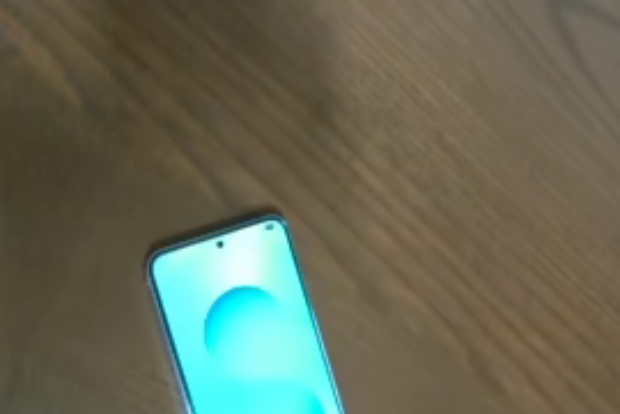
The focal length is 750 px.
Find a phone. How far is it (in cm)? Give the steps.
Pixel: (256, 382)
Opposite edges: (188, 413), (329, 370)
Apparent size = √((329 - 188)² + (413 - 370)²) = 147 px
True size ≈ 6.9 cm
Depth = focal length × true size / apparent size = 750 × 6.9 / 147 = 35.2 cm
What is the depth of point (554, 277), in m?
0.456
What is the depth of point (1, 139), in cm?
30.1
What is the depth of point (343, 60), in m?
0.397
